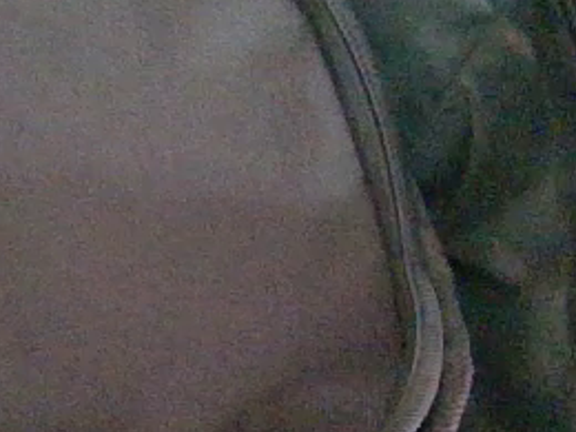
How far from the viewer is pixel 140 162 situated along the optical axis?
17.2 cm

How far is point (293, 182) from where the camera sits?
18.3cm

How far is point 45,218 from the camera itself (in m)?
0.162

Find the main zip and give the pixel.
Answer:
(424,335)

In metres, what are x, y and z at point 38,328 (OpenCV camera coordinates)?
(-0.045, 0.020, 0.154)

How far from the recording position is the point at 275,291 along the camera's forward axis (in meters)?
0.175

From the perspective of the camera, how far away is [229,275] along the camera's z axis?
17.3cm

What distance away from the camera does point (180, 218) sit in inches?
6.78

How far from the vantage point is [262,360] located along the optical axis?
17.0 centimetres

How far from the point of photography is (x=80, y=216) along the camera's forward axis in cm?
16.4
